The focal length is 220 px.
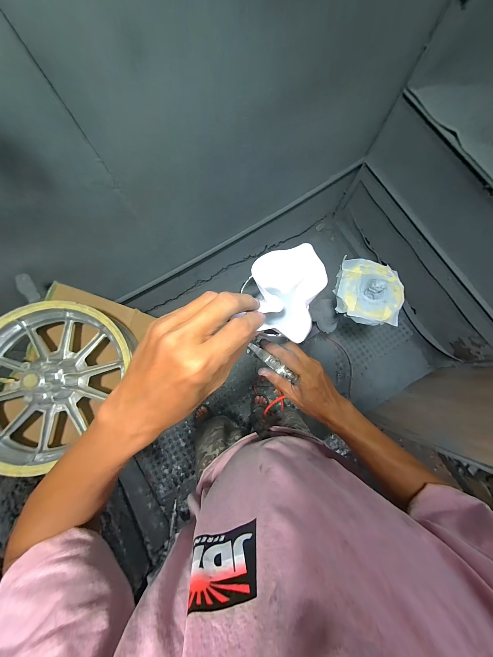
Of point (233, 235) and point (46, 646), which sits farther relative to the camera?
point (233, 235)

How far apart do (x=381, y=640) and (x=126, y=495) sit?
1.547 m

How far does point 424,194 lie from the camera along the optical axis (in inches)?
41.42

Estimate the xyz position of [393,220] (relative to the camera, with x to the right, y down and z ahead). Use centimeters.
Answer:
(82.6, -60.8, 124.2)

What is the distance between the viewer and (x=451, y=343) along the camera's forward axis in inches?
48.94

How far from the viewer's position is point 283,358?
315 millimetres

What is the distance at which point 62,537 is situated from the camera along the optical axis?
0.222 metres

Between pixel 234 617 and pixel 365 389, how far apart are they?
4.641ft

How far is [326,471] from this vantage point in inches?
13.01

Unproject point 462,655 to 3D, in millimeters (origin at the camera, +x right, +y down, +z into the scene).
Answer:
(129, 196, 132)

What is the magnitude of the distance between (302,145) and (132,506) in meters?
2.046

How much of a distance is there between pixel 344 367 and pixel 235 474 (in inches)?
49.29

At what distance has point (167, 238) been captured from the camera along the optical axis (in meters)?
0.989

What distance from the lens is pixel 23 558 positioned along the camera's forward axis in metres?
0.208

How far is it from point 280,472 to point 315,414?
0.321 ft

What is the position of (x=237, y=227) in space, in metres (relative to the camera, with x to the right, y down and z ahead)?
(-0.048, -0.555, 1.217)

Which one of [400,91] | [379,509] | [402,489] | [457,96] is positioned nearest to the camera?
[379,509]

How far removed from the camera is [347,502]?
24.8cm

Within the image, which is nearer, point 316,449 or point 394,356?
point 316,449

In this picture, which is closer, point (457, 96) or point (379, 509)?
point (379, 509)

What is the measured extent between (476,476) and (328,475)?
146.0 centimetres

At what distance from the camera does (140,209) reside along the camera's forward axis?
781mm

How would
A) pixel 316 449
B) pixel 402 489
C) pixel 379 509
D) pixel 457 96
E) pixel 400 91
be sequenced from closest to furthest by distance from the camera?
pixel 379 509 → pixel 402 489 → pixel 316 449 → pixel 400 91 → pixel 457 96
